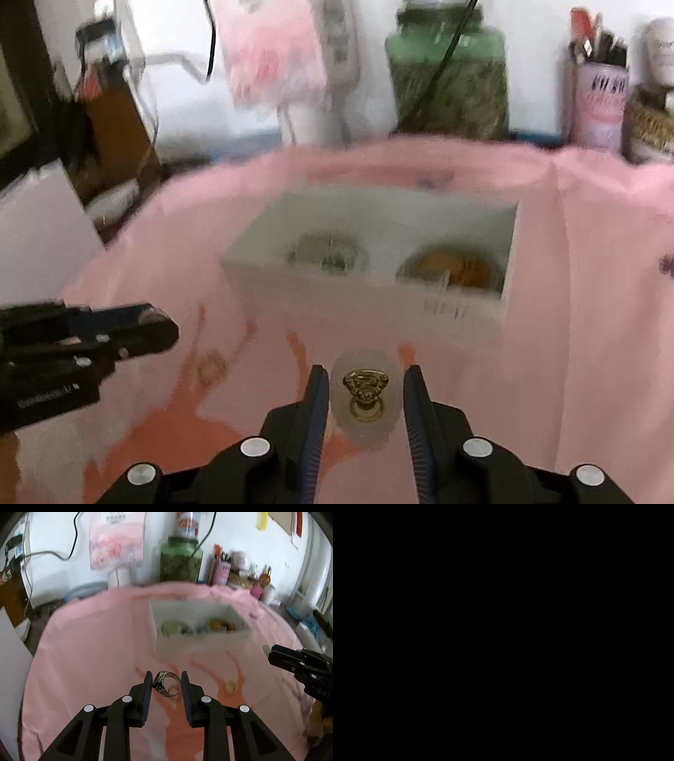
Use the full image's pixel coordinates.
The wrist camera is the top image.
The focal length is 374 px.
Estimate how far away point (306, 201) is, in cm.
29.6
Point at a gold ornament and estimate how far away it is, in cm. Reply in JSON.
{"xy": [366, 401], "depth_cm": 11.9}
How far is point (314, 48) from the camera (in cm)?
30.8
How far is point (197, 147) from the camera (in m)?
0.60
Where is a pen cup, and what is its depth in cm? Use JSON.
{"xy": [601, 99], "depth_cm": 26.4}
